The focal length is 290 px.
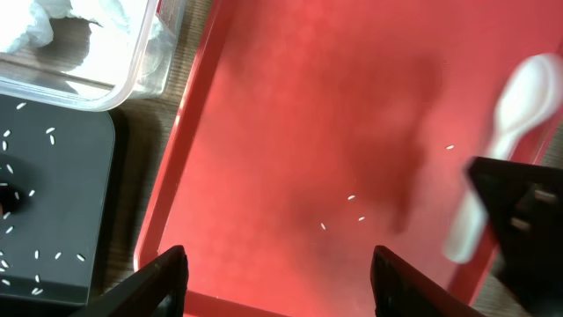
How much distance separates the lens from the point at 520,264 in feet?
0.483

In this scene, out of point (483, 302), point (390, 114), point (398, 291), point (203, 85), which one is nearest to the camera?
point (398, 291)

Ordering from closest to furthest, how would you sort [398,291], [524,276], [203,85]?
[398,291] → [524,276] → [203,85]

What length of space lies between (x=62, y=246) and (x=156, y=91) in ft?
0.476

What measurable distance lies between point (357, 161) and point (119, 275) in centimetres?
22.2

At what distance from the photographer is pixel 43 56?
20.4 cm

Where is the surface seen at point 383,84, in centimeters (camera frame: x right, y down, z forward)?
(8.5, -6.2, 23.6)

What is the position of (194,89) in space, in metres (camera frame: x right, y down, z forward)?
(-0.066, -0.053, 0.217)

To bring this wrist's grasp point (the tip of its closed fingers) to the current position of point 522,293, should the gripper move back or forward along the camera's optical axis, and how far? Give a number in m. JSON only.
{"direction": "forward", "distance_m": 0.043}

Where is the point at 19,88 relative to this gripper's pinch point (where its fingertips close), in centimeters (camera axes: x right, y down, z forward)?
(-11.1, -6.4, 2.5)

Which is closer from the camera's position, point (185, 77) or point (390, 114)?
point (185, 77)

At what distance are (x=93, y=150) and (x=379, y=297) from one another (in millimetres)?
221

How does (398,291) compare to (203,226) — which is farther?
(203,226)

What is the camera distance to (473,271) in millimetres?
269

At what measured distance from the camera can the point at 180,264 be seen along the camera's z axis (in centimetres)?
8.9

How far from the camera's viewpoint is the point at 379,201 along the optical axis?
251 millimetres

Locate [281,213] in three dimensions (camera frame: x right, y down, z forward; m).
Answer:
(0.000, 0.046, 0.243)

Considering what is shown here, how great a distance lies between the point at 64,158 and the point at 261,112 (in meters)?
0.154

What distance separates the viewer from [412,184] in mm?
252

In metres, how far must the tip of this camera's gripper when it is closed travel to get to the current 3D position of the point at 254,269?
0.167

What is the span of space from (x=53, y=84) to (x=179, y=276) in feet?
0.660

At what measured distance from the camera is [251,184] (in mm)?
237

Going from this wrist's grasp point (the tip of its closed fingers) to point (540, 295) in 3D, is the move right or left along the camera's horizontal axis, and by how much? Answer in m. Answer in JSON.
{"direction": "right", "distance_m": 0.122}

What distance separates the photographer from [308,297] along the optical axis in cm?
25.8

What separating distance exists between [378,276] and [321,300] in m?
0.195

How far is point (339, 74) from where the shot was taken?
0.231 metres
